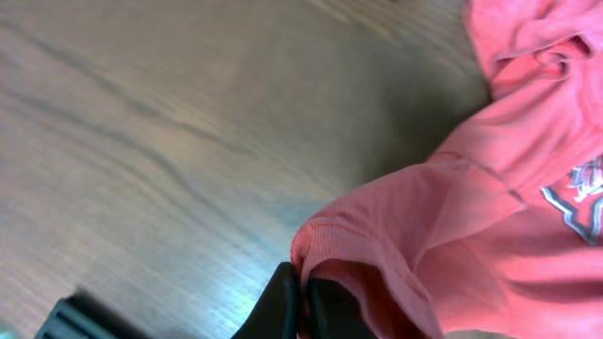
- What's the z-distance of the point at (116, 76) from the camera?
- roughly 342 millimetres
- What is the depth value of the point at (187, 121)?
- roughly 326 millimetres
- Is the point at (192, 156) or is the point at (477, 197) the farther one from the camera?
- the point at (192, 156)
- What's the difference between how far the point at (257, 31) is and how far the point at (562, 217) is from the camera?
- roughly 72 millimetres
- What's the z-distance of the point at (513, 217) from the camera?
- roughly 269 millimetres
